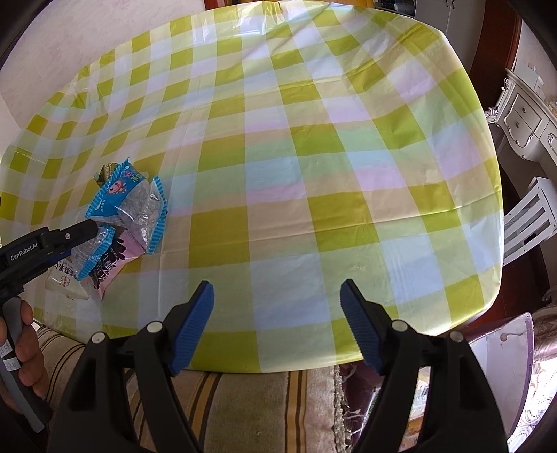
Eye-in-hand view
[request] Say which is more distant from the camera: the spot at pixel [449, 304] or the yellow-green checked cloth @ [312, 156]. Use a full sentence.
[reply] Comparing how far the spot at pixel [449, 304] and the yellow-green checked cloth @ [312, 156] are from the camera, the farther is the yellow-green checked cloth @ [312, 156].
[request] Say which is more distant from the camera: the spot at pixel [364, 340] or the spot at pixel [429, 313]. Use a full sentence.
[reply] Comparing how far the spot at pixel [364, 340] and the spot at pixel [429, 313] are from the camera, the farther is the spot at pixel [429, 313].
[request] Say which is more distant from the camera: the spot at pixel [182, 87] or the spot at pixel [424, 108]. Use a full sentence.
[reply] Comparing how far the spot at pixel [182, 87] and the spot at pixel [424, 108] are from the camera, the farther is the spot at pixel [182, 87].
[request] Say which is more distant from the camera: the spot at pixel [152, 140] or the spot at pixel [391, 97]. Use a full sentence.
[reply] Comparing how far the spot at pixel [152, 140] and the spot at pixel [391, 97] are from the camera, the farther is the spot at pixel [152, 140].
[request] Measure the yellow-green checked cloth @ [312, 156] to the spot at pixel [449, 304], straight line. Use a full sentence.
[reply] From the yellow-green checked cloth @ [312, 156] to the spot at pixel [449, 304] it is 20.5 centimetres.
